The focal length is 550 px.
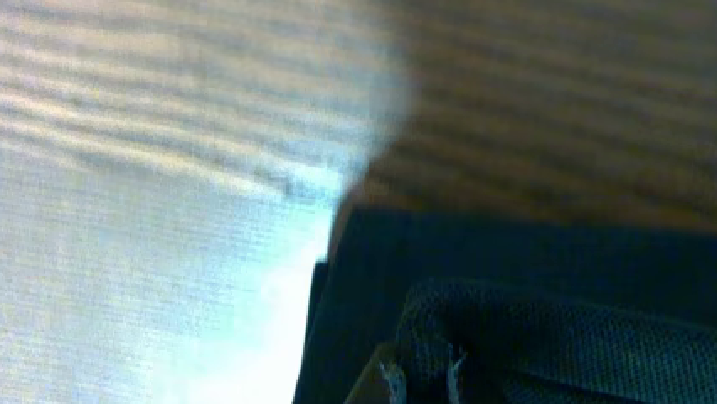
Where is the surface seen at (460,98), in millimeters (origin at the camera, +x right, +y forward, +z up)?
(37, 196, 38)

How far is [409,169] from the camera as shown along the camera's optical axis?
0.205 meters

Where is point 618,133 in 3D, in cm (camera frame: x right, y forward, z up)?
(9.6, 19.1, 2.5)

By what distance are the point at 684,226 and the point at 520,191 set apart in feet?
0.213

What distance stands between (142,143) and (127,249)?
1.71 inches

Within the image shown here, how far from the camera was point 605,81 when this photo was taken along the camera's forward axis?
7.36 inches

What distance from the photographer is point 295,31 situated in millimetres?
198

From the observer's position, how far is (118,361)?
24.1 cm

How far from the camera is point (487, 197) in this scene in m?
0.204

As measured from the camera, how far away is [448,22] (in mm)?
189

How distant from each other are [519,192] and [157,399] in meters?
0.173

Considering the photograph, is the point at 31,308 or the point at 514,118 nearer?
the point at 514,118

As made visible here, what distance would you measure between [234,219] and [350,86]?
2.70 inches

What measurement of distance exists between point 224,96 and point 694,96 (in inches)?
6.79

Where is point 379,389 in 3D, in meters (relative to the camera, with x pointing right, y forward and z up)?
(0.003, 0.077, -0.026)

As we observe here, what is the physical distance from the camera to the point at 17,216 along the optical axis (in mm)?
230

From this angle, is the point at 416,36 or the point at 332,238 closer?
the point at 416,36

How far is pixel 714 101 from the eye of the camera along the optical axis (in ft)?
0.601

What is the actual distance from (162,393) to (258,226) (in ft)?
0.282

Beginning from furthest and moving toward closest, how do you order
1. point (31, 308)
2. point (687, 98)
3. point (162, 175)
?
point (31, 308), point (162, 175), point (687, 98)

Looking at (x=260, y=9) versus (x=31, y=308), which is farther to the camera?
(x=31, y=308)

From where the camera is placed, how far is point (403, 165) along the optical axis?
20.5 cm

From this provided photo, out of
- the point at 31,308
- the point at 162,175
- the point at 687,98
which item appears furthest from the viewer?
the point at 31,308
